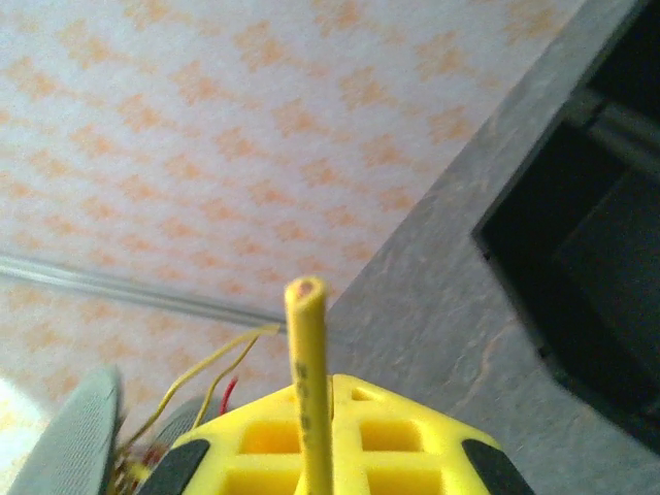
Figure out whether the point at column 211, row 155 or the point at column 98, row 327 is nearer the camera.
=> point at column 211, row 155
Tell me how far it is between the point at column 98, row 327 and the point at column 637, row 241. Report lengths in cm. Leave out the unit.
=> 84.1
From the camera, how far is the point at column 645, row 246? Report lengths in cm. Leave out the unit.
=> 27.1
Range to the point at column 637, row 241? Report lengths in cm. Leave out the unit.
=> 27.7
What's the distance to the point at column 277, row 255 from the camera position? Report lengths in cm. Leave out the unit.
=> 73.8
